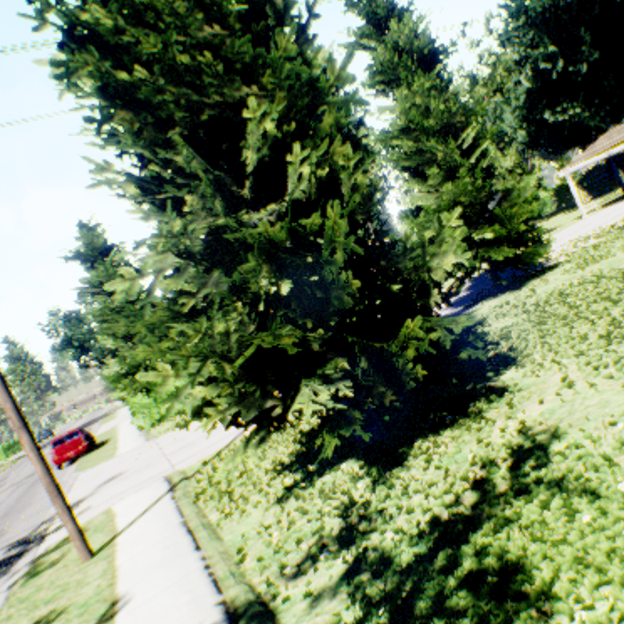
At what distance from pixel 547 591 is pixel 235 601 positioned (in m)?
3.53

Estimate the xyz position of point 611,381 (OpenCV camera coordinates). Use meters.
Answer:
(4.09, 0.95, 6.81)

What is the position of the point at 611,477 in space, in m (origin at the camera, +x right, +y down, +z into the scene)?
(2.78, 1.53, 4.64)

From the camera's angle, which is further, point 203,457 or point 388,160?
point 388,160

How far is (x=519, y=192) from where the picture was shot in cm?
1854

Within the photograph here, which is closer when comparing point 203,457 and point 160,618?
point 160,618

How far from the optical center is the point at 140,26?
687 cm

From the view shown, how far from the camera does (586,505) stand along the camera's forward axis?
4421mm

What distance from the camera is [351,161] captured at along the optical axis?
7.03 metres

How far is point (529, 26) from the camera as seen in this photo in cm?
4407

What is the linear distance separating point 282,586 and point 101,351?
5391cm

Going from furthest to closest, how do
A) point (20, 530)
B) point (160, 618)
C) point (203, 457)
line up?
point (20, 530) → point (203, 457) → point (160, 618)

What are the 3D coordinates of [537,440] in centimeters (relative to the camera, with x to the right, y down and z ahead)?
(278, 157, 625)

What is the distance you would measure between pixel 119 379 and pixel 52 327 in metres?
31.9

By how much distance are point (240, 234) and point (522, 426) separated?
4303 mm

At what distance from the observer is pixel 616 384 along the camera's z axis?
6.63m

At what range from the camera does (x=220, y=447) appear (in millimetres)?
15660

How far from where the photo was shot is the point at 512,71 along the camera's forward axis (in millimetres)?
60236

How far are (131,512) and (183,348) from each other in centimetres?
728

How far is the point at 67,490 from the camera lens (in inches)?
840

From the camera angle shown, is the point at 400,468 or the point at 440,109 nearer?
the point at 400,468

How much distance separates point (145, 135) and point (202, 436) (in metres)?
13.5

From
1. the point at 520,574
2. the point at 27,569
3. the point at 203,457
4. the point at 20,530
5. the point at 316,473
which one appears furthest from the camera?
the point at 20,530
